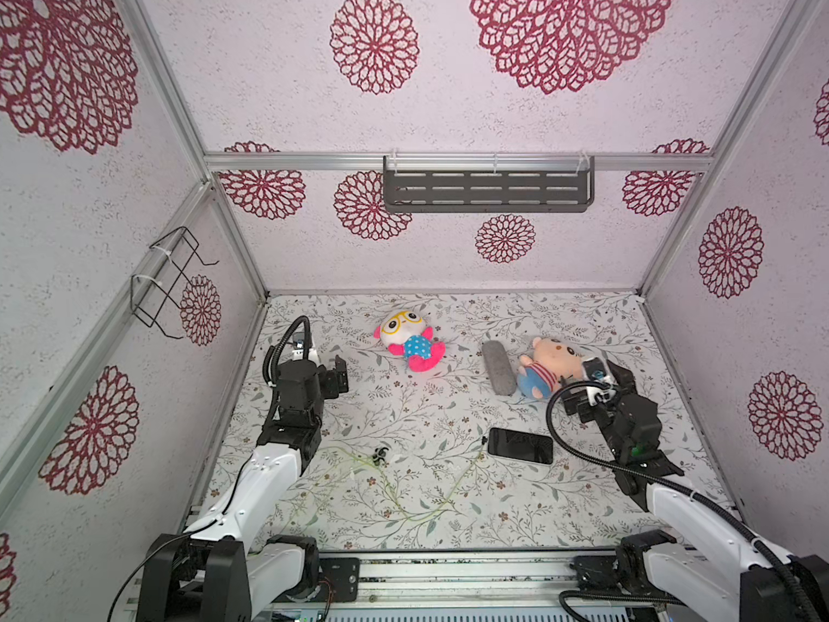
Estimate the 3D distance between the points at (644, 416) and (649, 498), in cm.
12.0
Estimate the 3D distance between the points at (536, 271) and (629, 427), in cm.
67.9
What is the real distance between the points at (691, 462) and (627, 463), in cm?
37.7
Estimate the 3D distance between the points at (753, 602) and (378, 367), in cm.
82.7
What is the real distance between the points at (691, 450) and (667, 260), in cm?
53.7
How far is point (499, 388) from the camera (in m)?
0.994
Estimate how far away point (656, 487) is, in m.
0.589
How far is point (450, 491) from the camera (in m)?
0.854
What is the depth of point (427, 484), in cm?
87.1
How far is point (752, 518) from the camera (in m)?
0.871
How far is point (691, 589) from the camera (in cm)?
55.2
